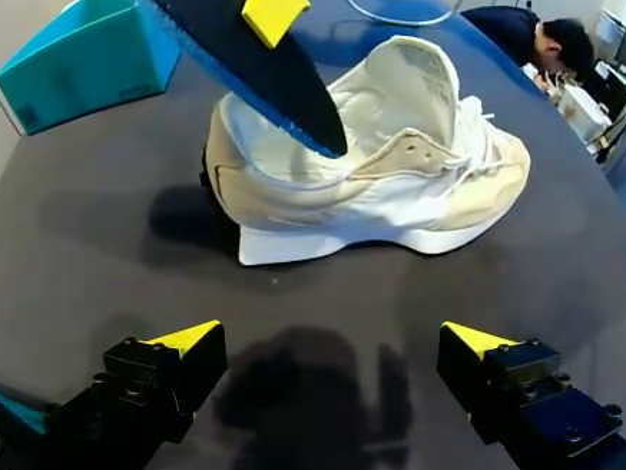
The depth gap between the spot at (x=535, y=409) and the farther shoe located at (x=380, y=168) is 4.6 inches.
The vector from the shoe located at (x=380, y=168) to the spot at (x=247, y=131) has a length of 3.3 inches.
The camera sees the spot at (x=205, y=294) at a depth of 8.9 inches.
